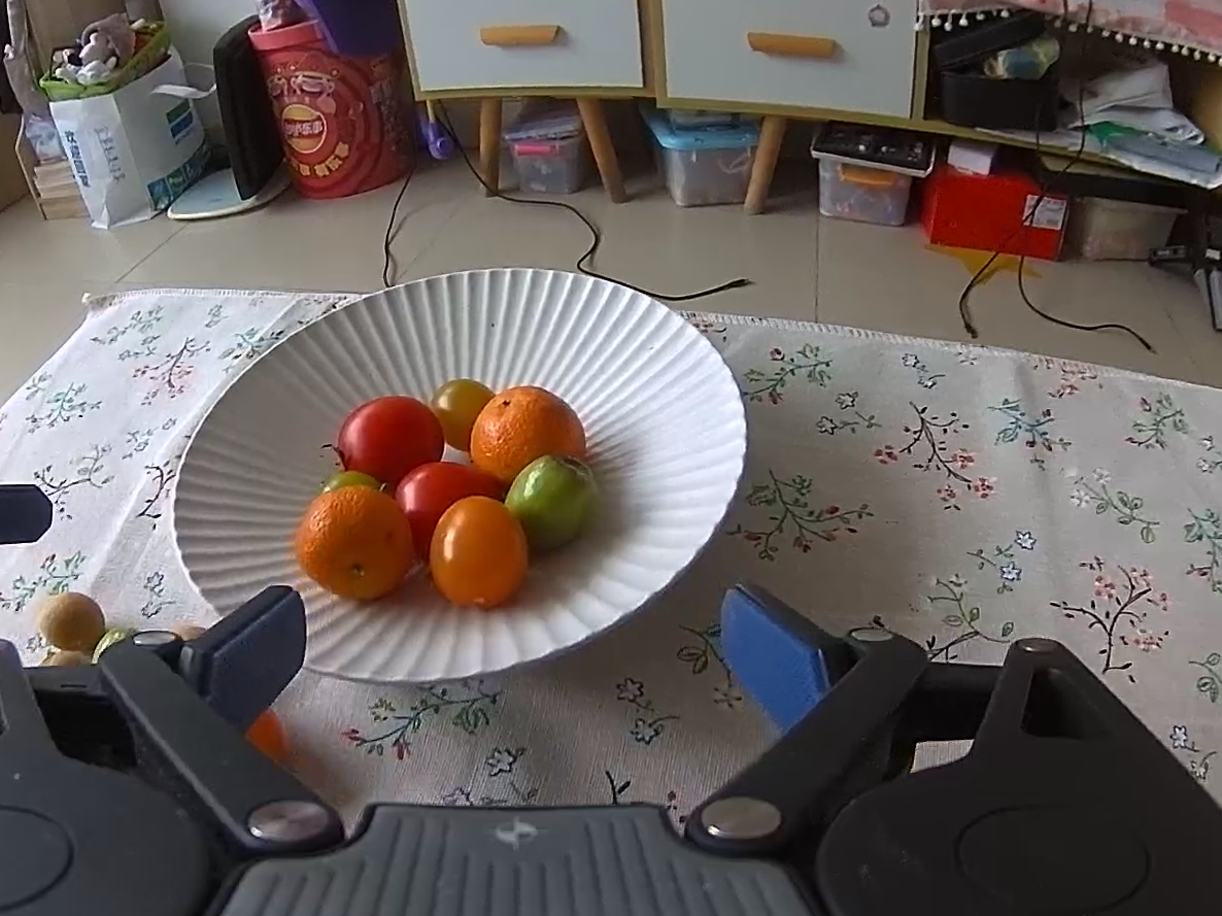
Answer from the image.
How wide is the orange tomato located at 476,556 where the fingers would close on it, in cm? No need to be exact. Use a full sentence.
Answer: From the image, the width of the orange tomato located at 476,556 is estimated at 3 centimeters.
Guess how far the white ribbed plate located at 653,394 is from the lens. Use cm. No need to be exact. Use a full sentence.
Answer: The estimated depth of the white ribbed plate located at 653,394 from the camera is 29 centimeters.
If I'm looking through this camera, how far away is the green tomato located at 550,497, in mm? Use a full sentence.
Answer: The camera is separated from the green tomato located at 550,497 by 237 millimeters.
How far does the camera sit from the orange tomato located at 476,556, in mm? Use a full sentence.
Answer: The depth of the orange tomato located at 476,556 is 221 millimeters.
